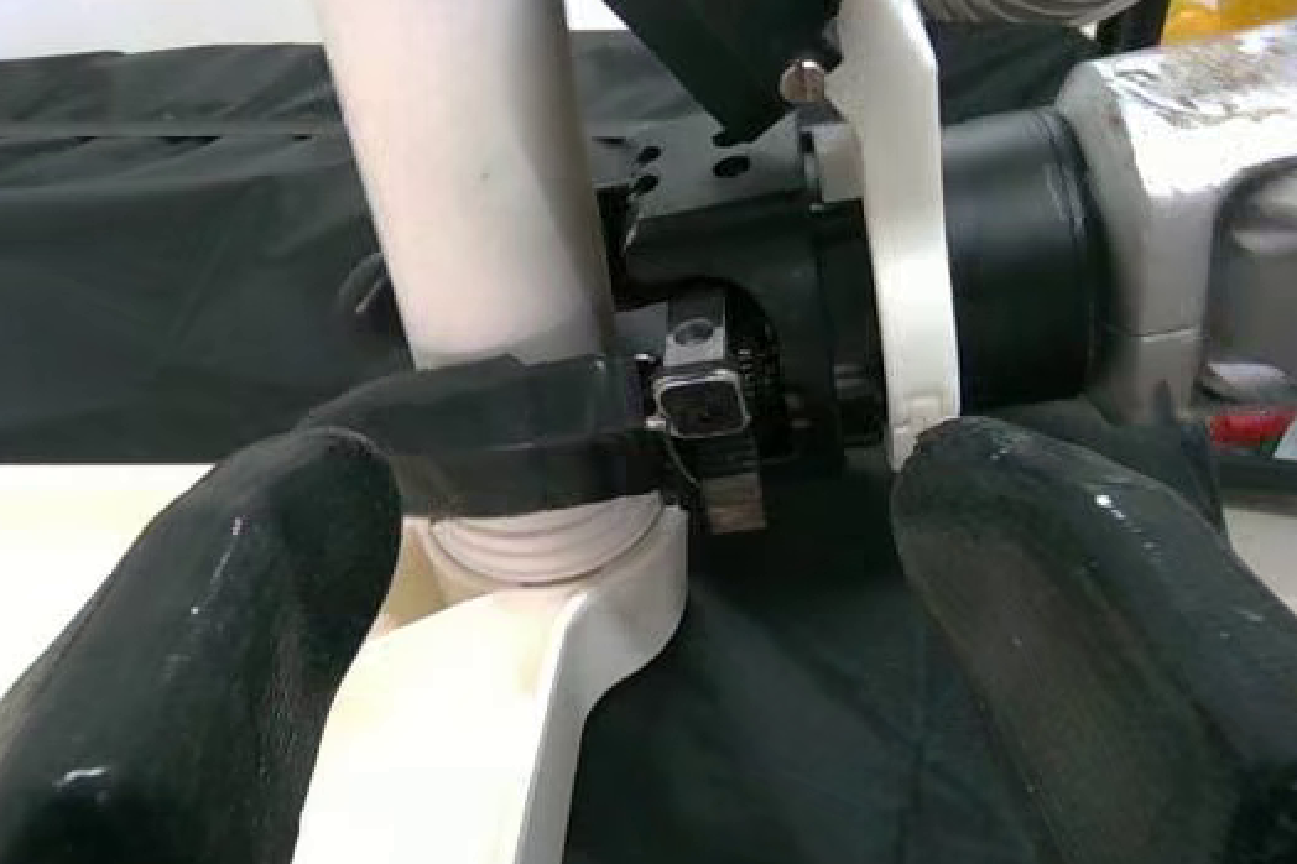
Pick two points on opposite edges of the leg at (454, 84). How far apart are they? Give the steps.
True span ≈ 3.6 cm
Opposite edges: (343, 102), (568, 67)
Apparent span = sqrt((568 - 343)^2 + (102 - 67)^2) = 228 px
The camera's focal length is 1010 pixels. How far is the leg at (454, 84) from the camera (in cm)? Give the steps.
Depth = focal length * true span / apparent span = 1010 * 3.6 / 228 = 15.9 cm
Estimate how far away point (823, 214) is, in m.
0.15
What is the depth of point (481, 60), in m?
0.15
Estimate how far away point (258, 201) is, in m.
0.37
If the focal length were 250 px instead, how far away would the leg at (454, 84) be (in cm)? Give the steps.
Depth = focal length * true span / apparent span = 250 * 3.6 / 228 = 3.9 cm
